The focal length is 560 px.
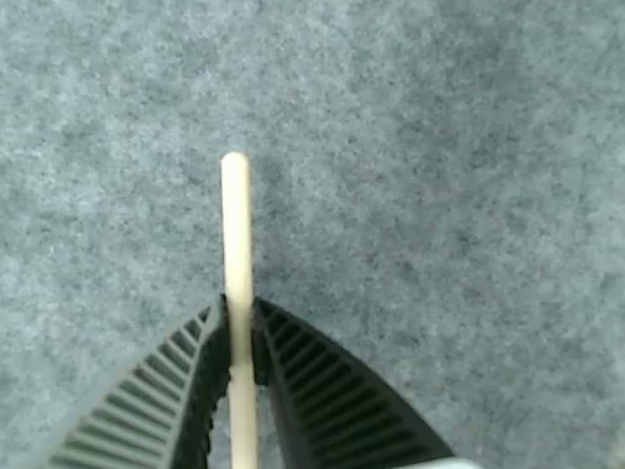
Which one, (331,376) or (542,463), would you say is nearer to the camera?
(331,376)

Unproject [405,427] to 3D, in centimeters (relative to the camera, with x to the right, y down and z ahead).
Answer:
(1.4, 3.0, 8.5)

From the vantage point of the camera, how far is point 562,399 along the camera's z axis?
0.158 metres

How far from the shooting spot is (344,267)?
14.4 centimetres

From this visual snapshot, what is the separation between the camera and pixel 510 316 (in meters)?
0.153

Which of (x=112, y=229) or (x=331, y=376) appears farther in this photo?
(x=112, y=229)

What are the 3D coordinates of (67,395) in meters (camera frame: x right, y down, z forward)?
(-0.060, 0.039, 0.134)

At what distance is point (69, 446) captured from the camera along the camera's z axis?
8.1 cm

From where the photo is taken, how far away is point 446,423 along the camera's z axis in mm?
152

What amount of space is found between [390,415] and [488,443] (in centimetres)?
8.1

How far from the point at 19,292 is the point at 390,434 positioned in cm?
9.5

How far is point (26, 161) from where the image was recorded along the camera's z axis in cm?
12.9

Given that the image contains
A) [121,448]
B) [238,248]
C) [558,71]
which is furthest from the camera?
[558,71]

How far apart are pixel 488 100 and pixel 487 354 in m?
0.067

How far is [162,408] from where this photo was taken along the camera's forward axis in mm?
90

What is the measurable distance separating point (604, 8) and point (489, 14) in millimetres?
30

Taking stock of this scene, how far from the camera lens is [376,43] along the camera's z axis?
0.465ft
